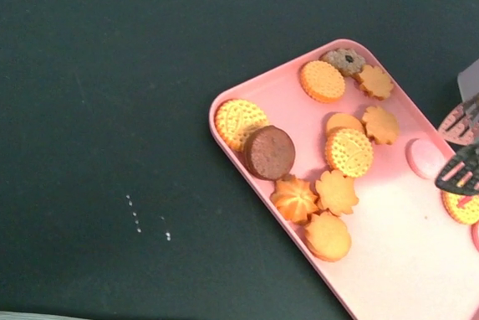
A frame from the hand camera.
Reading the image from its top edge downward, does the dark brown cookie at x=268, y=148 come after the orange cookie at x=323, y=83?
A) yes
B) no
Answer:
A) yes
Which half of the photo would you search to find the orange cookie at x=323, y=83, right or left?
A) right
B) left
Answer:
A) right
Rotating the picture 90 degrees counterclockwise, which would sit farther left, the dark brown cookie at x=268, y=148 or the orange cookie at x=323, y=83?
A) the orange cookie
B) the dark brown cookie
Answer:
A) the orange cookie
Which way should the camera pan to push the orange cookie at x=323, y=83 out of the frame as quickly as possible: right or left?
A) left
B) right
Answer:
A) left
